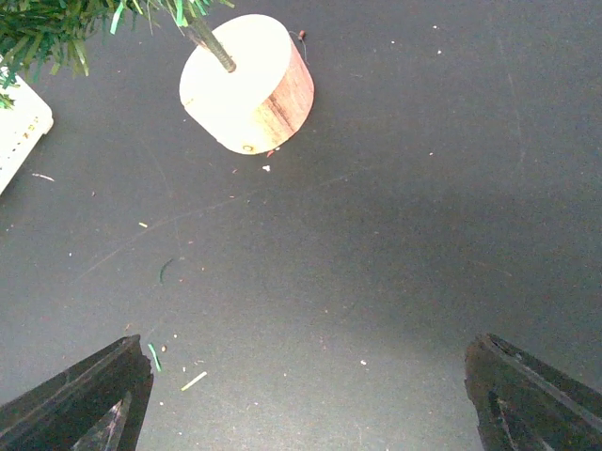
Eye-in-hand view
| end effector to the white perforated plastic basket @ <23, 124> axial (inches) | 12.9 |
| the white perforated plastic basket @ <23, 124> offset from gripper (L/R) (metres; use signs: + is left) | +0.307 |
